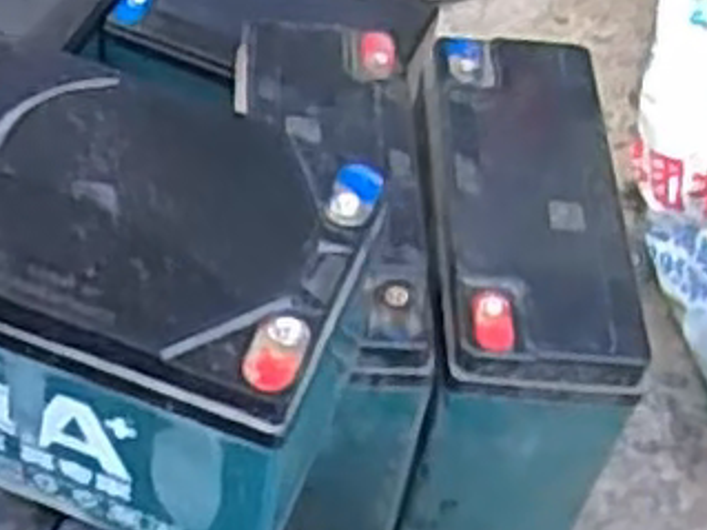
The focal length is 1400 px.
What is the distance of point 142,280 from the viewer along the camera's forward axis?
0.38m

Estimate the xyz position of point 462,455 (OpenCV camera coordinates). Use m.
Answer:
(0.042, 0.074, 0.561)

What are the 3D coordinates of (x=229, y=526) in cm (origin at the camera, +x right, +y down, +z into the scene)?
(-3.6, 7.6, 41.5)

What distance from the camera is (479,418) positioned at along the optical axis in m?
0.54

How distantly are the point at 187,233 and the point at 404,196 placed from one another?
0.17 meters

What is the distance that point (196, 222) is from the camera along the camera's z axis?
400mm

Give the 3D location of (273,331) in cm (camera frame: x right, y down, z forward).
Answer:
(-2.2, 1.8, 38.2)

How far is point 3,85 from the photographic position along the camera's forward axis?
42.7cm

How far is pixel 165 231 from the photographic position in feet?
1.30

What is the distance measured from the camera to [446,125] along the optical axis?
0.59m

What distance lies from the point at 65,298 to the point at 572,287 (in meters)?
0.23

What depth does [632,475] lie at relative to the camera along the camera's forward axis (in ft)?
2.29

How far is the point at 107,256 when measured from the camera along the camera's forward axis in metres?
0.39

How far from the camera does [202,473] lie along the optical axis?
1.306 ft

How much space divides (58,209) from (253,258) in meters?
0.06

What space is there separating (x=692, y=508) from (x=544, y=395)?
0.20m

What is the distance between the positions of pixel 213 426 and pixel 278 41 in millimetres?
278
